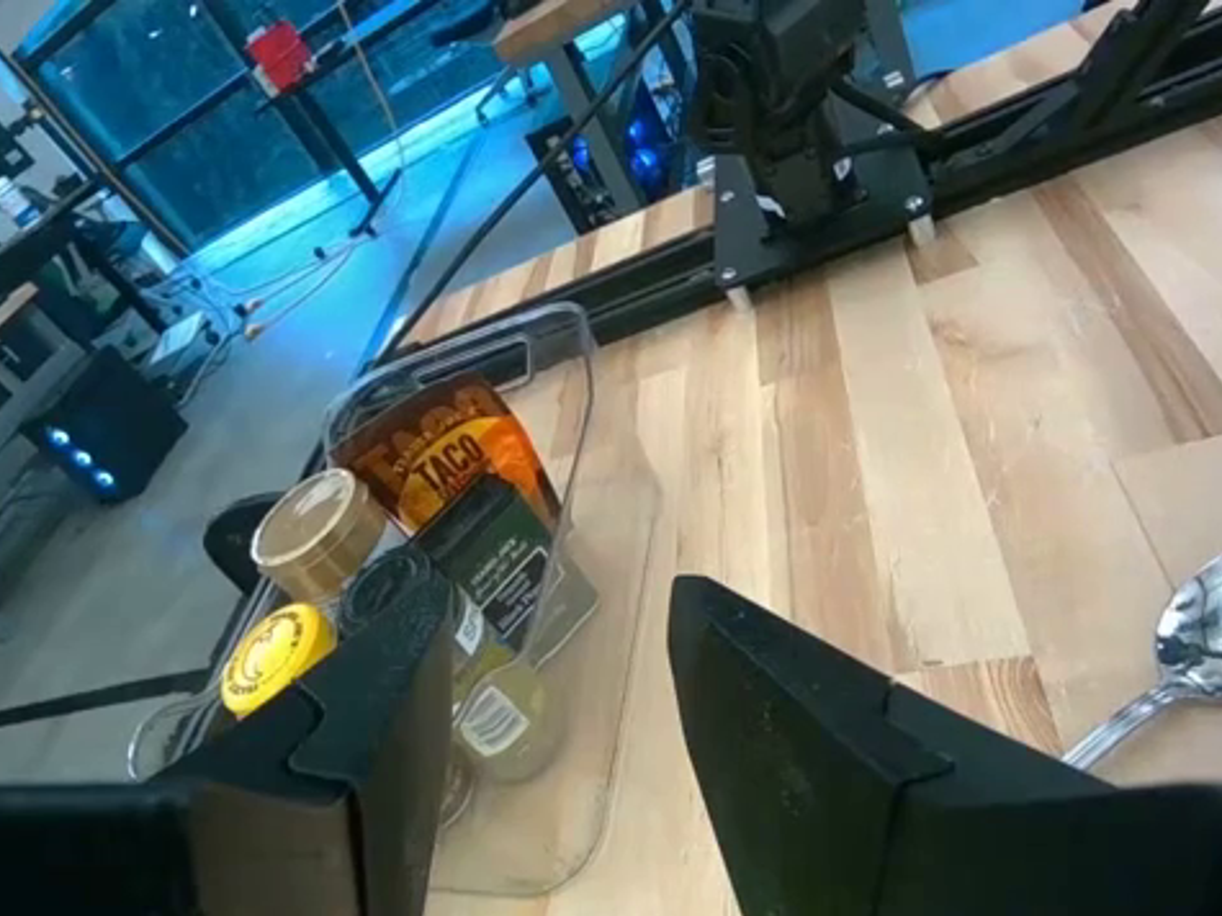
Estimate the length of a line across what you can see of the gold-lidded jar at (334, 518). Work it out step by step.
Actual size ≈ 5.8 cm
Endpoints: (276, 583), (366, 484)
Size in the image = √((366 - 276)² + (583 - 484)²) = 134 px
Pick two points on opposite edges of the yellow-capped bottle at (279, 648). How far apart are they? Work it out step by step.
Actual size ≈ 5.3 cm
Endpoints: (218, 697), (330, 609)
Size in the image = √((330 - 218)² + (697 - 609)²) = 142 px
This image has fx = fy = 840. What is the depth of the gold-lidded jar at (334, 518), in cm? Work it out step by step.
Distance = focal length × actual size / size in the image = 840 × 5.8 / 134 = 36.4 cm
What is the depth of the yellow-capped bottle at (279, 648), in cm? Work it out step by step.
Distance = focal length × actual size / size in the image = 840 × 5.3 / 142 = 31.4 cm
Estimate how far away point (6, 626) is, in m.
3.260
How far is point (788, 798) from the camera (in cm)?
7.3
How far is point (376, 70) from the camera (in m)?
4.547
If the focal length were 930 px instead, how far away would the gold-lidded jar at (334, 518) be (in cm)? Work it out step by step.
Distance = focal length × actual size / size in the image = 930 × 5.8 / 134 = 40.3 cm
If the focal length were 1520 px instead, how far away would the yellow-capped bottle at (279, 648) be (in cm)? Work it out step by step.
Distance = focal length × actual size / size in the image = 1520 × 5.3 / 142 = 56.7 cm
